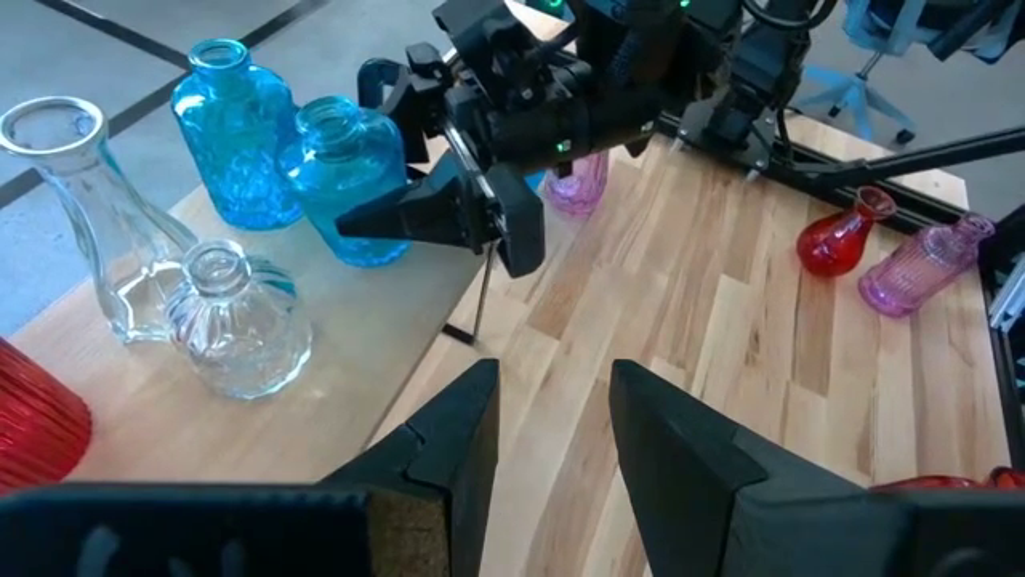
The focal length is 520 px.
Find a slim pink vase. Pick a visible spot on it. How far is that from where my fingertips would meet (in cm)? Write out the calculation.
Where the fingertips would meet: pixel (563, 383), depth ≈ 11.0 cm
Slim pink vase: pixel (937, 254), depth ≈ 53.1 cm
Ahead = object depth − fingertip depth = 53.1 − 11.0 = 42.1 cm
Right of the fingertips ≈ 42.6 cm
Down from the fingertips ≈ -5.9 cm
Total distance = √(ahead² + right² + down²) = √(42.1² + 42.6² + (-5.9)²) = 60.2 cm
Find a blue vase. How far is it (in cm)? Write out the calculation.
Pixel: (233, 104)
Opposite edges: (205, 41), (285, 224)
Size in the image = √((285 − 205)² + (224 − 41)²) = 200 px
Physical size ≈ 11.0 cm
Depth = focal length × physical size / size in the image = 520 × 11.0 / 200 = 28.6 cm
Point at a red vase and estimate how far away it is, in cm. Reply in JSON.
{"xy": [830, 241], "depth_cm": 58.1}
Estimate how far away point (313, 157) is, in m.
0.274
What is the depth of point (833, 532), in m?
0.044
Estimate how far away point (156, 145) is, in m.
1.669
